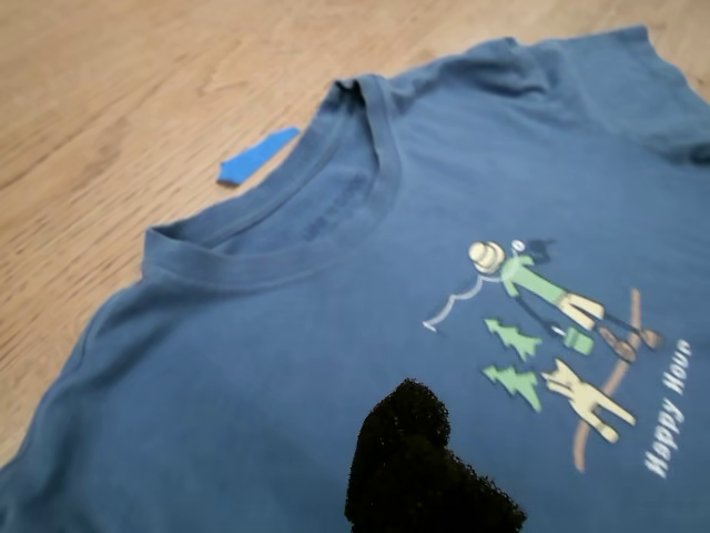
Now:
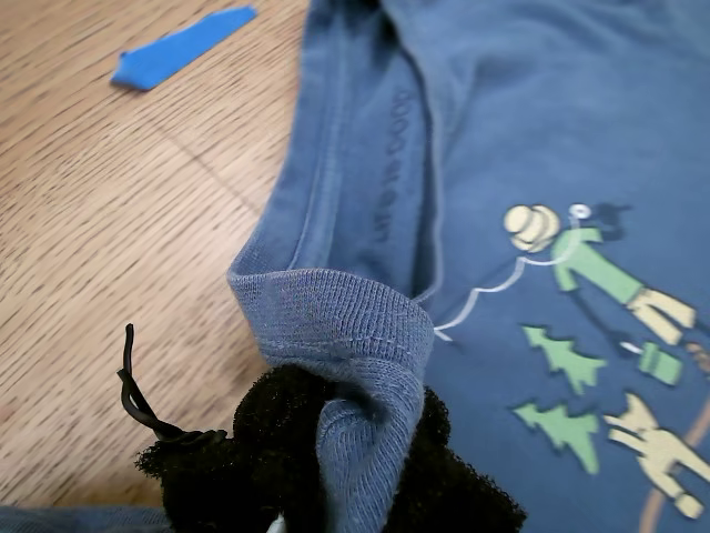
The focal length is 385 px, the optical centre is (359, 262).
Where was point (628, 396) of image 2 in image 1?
[557, 361]
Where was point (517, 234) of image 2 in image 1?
[478, 262]
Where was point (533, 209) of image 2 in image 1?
[486, 244]
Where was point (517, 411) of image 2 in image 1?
[483, 371]
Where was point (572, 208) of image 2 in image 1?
[513, 243]
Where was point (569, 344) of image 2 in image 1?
[516, 329]
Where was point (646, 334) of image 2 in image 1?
[569, 322]
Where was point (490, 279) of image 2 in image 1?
[461, 289]
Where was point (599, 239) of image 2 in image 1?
[532, 263]
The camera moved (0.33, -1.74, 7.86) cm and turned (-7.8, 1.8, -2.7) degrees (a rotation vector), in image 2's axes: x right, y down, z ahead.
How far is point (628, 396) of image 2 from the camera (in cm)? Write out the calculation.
Match in image 1: (557, 361)
Lens distortion: small
Corrected for the turn = (557, 361) rotated by (7.8, -1.8, 2.7) degrees = (534, 314)
Disparity in x = 534 − 628 = -94 px
Pixels from centre = 534 − 359 = 175 px
Depth = (focal length × move right − pixels from centre × move ahead) / disparity = (385 × 0.33 − 175 × 7.86) / (-94) = (127.05 − 1375.5) / (-94) = -1248.45 / (-94) = 13.3 cm
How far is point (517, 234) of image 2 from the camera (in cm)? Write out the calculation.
Match in image 1: (478, 262)
Lens distortion: small
Corrected for the turn = (478, 262) rotated by (7.8, -1.8, 2.7) degrees = (467, 215)
Disparity in x = 467 − 517 = -50 px
Pixels from centre = 467 − 359 = 108 px
Depth = (focal length × move right − pixels from centre × move ahead) / disparity = (385 × 0.33 − 108 × 7.86) / (-50) = (127.05 − 848.88) / (-50) = -721.83 / (-50) = 14.4 cm
